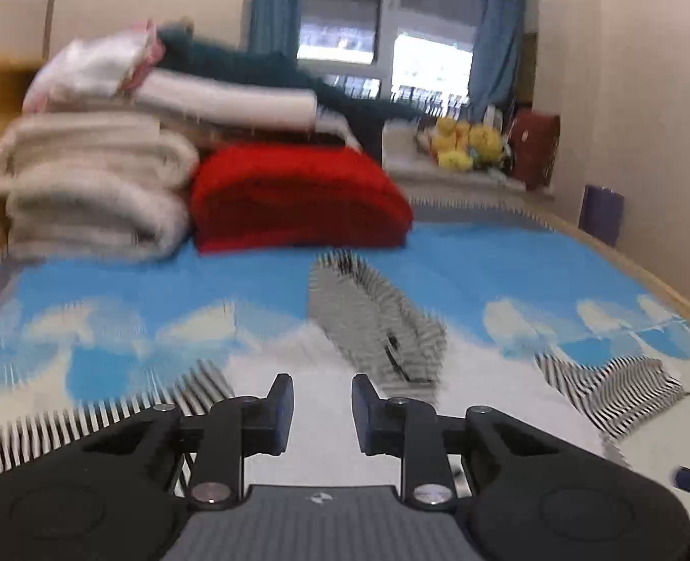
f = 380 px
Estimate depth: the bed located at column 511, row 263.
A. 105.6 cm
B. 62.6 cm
A
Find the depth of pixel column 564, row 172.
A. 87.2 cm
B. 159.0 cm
B
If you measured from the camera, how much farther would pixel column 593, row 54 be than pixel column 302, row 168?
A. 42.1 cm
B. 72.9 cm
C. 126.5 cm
A
